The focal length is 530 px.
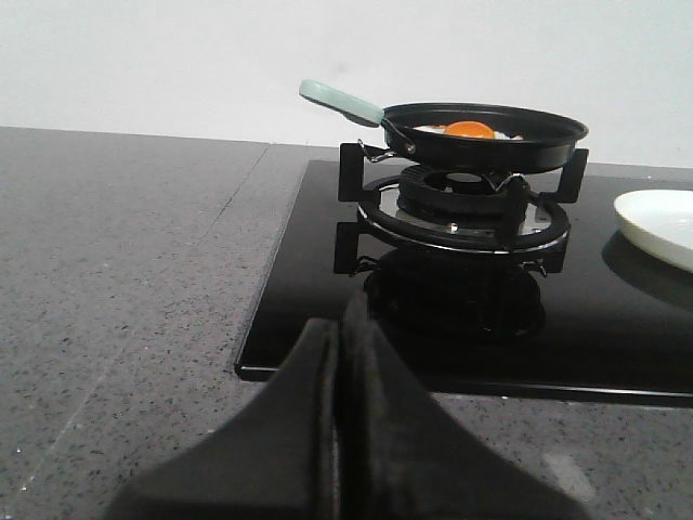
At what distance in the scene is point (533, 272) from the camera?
1.211ft

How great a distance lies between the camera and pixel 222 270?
356 millimetres

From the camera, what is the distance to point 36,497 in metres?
0.183

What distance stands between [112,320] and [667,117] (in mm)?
717

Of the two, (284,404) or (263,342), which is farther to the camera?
(263,342)

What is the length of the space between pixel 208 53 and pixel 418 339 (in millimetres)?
535

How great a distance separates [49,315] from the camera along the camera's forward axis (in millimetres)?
292

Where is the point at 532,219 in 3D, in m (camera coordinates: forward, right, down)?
(0.454, 0.157, -0.014)

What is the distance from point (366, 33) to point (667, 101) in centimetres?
40.2

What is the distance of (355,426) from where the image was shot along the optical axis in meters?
0.092

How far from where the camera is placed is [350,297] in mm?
321

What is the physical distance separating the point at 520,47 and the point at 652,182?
0.749 feet

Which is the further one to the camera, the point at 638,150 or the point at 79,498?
the point at 638,150

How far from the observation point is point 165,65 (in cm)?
68.6

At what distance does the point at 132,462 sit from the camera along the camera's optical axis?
0.201m

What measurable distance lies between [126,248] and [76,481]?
0.696 ft

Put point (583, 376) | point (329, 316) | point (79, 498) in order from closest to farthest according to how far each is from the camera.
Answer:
point (79, 498), point (583, 376), point (329, 316)

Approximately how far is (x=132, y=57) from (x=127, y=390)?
1.845 ft

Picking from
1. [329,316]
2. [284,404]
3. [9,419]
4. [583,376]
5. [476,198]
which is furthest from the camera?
[476,198]

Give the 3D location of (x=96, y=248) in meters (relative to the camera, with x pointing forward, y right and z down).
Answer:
(0.376, -0.176, 0.009)

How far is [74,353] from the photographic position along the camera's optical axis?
0.262 m

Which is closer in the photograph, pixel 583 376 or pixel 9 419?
pixel 9 419

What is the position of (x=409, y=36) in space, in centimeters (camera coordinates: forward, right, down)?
(66.9, 7.8, -25.0)
